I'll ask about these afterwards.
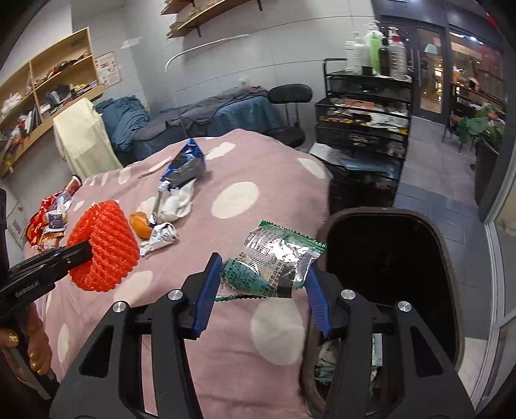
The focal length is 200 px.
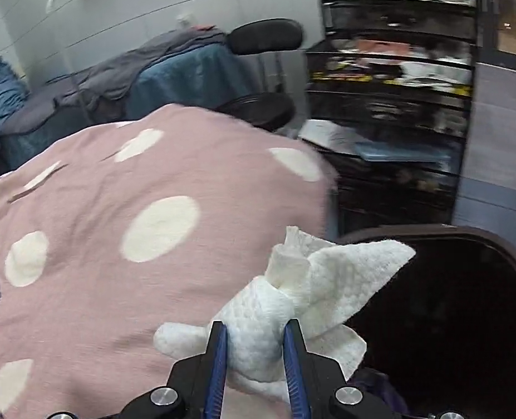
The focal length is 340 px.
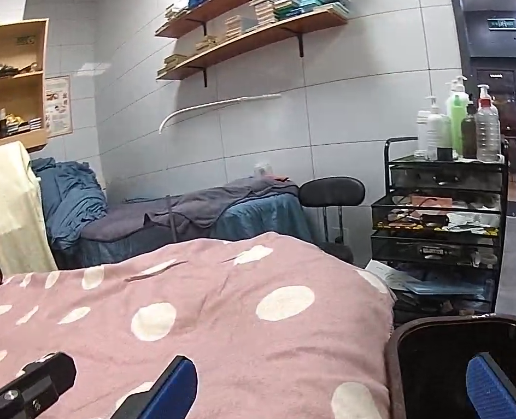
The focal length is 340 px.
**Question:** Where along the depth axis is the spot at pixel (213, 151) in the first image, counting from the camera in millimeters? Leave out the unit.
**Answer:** 405

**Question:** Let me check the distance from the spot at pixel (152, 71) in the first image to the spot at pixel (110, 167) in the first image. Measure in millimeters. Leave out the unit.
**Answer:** 1538

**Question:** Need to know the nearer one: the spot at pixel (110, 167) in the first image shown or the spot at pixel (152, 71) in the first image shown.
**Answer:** spot at pixel (110, 167) in the first image shown

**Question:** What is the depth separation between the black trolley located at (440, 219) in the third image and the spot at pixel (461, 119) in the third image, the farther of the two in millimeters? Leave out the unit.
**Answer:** 145

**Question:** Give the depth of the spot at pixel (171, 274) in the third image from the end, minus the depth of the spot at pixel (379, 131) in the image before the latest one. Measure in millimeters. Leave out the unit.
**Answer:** -586

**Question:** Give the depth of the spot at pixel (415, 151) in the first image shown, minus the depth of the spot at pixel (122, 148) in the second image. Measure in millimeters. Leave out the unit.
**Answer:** 1351

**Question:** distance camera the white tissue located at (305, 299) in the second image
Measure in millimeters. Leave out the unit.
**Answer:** 107

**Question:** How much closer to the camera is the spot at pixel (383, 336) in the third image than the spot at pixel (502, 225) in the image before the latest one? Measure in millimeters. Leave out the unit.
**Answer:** 757

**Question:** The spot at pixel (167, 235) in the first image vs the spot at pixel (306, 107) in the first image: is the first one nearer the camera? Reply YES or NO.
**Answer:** YES

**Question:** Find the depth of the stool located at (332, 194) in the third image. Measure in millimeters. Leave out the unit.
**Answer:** 1428

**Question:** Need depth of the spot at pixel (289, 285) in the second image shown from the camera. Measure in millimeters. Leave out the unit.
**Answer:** 109

